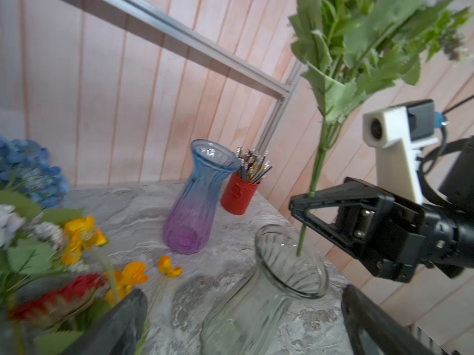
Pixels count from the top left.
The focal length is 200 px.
> How far should the end effector advance along its axis to be level with the leaf at pixel x=30, y=256? Give it in cm.
approx. 12.5cm
> Compute the distance along the gripper's forward axis from the finger tips to the red bloom at pixel x=63, y=302. Give it in cm.
approx. 9.6cm
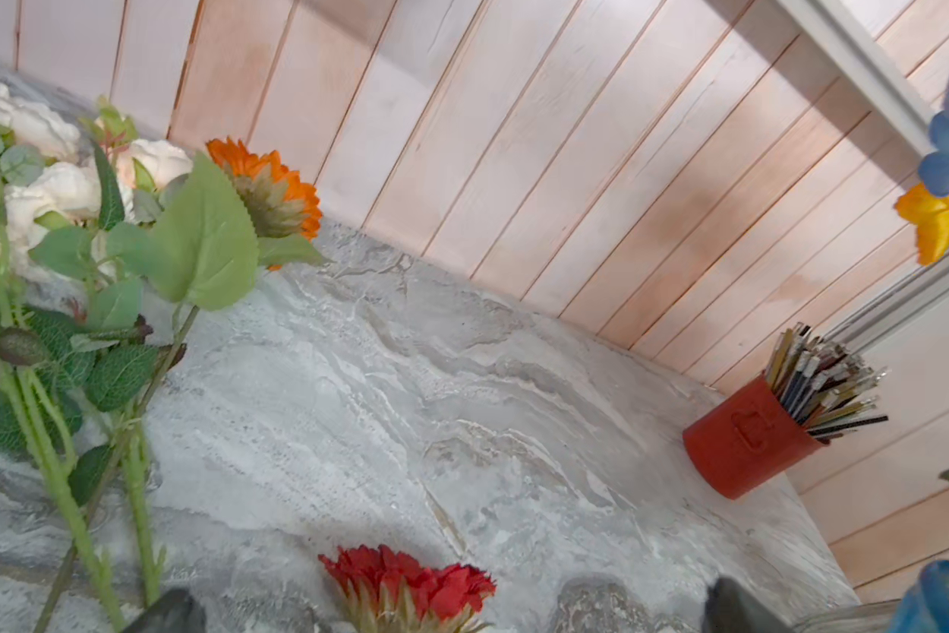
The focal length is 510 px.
> How far should the end effector advance along its axis to be level with the broad leaf at pixel x=203, y=271? Give it in cm.
approx. 24.6cm
> Compute the distance along the gripper's forward axis from the finger tips to the red-orange sunflower at pixel x=279, y=198. Give it in cm.
approx. 32.1cm
